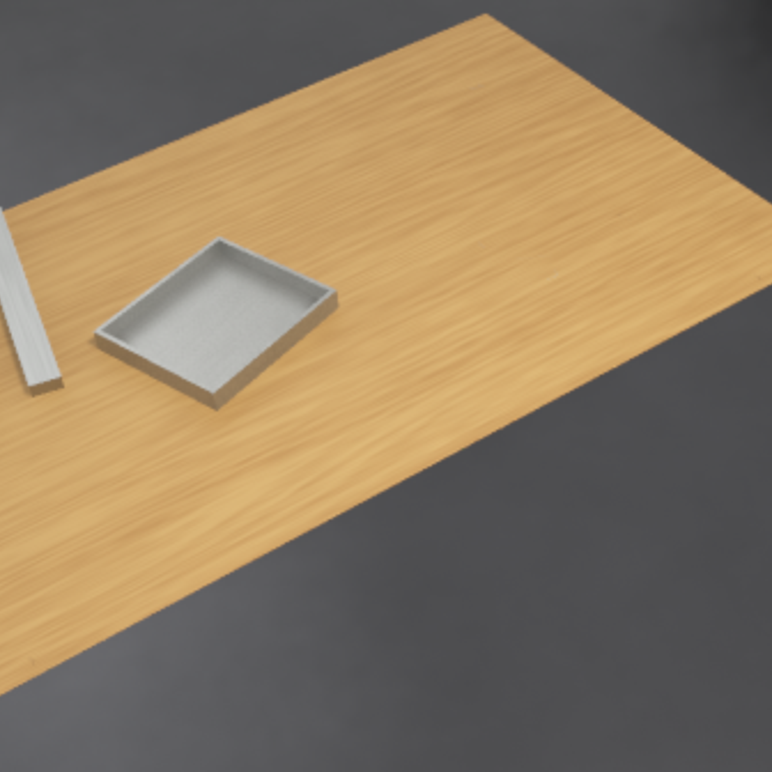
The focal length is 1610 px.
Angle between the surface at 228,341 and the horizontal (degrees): 0°
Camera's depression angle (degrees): 43°
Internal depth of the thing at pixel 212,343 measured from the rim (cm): 0.9 centimetres
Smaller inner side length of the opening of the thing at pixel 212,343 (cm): 7.2 centimetres
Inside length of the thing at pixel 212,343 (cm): 8.2 centimetres
